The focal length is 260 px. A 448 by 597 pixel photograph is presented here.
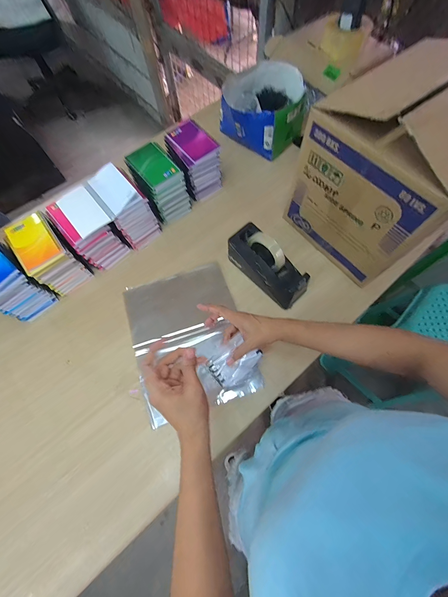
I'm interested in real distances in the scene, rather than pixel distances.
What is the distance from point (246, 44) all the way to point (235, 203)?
947mm

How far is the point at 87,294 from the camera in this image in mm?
674

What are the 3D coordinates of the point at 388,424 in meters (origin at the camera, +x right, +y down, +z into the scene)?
(0.145, 0.112, 0.228)

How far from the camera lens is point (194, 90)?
1.786m

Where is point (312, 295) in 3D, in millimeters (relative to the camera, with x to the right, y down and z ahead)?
(256, -7, 745)

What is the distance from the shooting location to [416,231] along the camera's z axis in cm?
44.3

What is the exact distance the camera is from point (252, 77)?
2.700 ft

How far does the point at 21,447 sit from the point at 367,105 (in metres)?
1.137

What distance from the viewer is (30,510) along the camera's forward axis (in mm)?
490

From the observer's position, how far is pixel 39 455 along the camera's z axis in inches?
21.10

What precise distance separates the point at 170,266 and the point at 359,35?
0.873 metres

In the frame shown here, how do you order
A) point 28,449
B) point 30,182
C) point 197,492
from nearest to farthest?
point 197,492
point 28,449
point 30,182

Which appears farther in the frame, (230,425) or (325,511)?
(230,425)

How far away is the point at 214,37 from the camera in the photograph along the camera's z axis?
129.5 centimetres

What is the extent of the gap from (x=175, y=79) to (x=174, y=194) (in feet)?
5.868

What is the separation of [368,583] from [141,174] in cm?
72.5

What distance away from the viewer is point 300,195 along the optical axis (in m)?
0.603

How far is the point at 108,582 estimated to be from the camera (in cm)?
159.7

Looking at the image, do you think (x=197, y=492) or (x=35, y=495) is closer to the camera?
(x=197, y=492)

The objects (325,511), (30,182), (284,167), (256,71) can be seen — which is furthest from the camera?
(30,182)

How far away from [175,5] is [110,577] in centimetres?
334.8

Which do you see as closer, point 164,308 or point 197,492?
point 197,492

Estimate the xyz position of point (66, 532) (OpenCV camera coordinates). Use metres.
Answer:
(-0.296, 0.442, 0.487)
